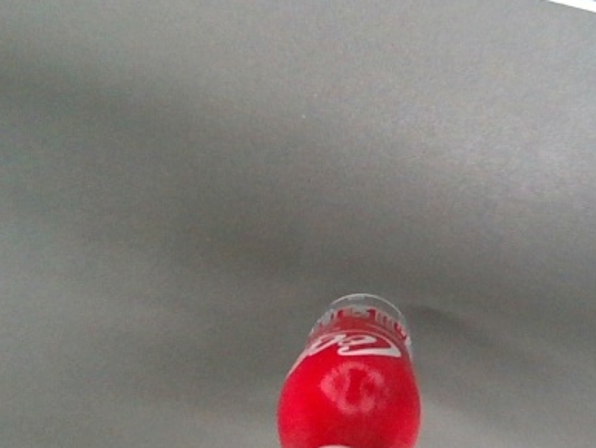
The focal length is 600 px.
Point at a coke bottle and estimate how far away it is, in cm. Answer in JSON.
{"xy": [348, 403], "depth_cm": 18.7}
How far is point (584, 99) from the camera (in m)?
0.352
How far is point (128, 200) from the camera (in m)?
0.356
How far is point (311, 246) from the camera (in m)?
0.360
